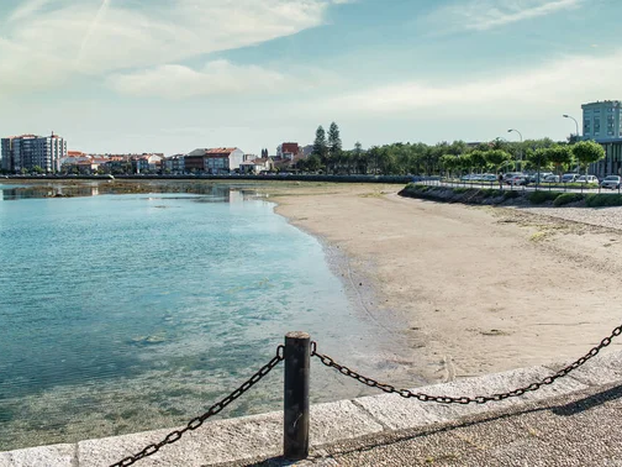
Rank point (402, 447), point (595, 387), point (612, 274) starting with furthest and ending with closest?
point (612, 274)
point (595, 387)
point (402, 447)

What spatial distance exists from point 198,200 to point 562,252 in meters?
59.5

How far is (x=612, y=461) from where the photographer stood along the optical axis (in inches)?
204

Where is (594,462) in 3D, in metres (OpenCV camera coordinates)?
(2.43, 1.97, 5.16)

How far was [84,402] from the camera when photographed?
9.55 m

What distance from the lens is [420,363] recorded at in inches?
429

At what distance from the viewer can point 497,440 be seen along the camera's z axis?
5.59 meters

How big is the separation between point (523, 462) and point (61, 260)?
78.8 feet

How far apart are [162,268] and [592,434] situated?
19194mm

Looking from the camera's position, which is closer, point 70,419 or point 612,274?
point 70,419

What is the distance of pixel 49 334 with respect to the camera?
541 inches

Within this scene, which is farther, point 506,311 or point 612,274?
point 612,274

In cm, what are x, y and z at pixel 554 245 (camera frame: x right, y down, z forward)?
(1003, 48, 2472)

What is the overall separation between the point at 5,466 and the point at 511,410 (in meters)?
4.88

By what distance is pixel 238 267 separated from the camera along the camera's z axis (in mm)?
22808

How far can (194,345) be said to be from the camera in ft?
41.4

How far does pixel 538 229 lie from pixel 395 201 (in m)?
32.3

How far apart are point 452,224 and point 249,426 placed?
31.8 m

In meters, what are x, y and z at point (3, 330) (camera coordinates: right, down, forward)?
(-7.18, 2.26, 14.07)

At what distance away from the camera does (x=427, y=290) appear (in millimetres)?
17283

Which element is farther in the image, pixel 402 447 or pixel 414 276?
pixel 414 276

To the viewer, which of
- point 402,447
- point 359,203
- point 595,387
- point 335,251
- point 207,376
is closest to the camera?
point 402,447

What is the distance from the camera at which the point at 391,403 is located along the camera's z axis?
6551 millimetres
